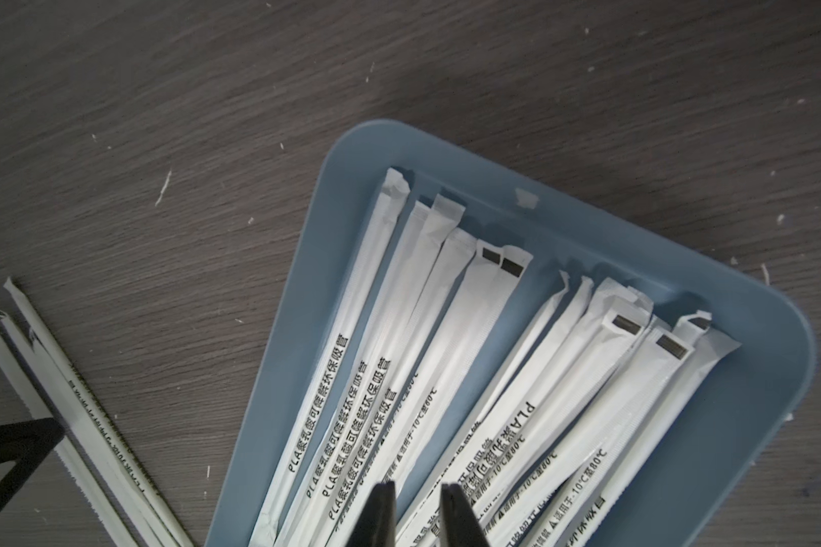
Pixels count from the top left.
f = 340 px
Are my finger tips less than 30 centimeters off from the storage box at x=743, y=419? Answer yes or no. Yes
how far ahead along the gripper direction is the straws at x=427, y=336 Roughly 8.1 centimeters
